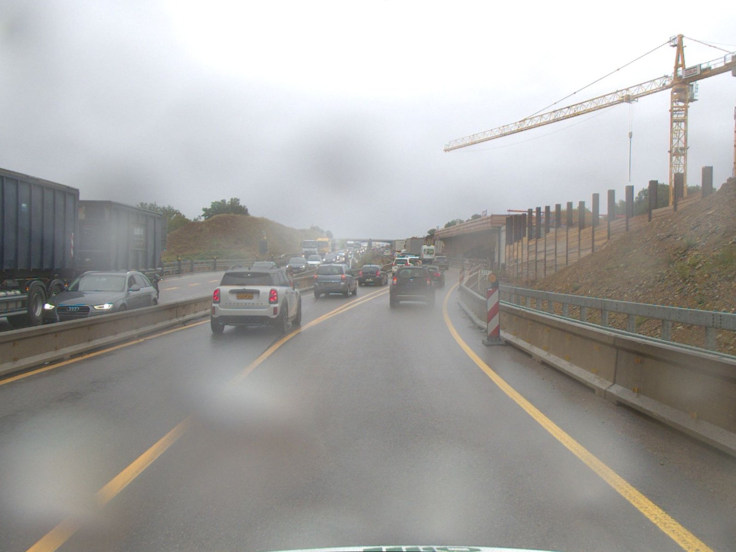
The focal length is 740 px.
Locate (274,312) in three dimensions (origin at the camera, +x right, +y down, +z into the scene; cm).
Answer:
(-217, 79, 1724)

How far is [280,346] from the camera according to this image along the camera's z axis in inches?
603

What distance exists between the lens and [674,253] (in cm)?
2310

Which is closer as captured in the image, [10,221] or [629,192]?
[10,221]

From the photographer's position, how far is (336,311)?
87.8 ft

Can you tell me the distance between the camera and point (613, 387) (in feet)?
30.5

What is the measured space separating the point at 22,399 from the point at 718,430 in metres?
7.66

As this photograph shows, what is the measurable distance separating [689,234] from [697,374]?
17.4 meters

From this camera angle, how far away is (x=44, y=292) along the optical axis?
17.7 metres

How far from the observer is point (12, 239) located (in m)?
18.7

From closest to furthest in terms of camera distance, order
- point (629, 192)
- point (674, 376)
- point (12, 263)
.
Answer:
point (674, 376) < point (12, 263) < point (629, 192)

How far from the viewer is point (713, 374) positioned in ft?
22.8

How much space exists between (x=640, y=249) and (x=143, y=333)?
1831 cm

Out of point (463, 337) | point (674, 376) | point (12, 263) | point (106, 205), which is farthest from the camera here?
point (106, 205)

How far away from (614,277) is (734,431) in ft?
66.3

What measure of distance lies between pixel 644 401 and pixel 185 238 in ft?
37.6

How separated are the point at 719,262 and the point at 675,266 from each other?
2566 millimetres

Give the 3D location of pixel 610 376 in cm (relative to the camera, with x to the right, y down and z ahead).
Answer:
(318, 127, 971)

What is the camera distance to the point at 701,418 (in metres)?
6.98

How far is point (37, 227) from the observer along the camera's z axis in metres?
20.2

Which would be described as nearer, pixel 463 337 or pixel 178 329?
pixel 463 337

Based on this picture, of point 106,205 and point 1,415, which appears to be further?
point 106,205

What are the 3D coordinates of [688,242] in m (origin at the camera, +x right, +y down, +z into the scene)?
(10.05, -1.00, 23.04)
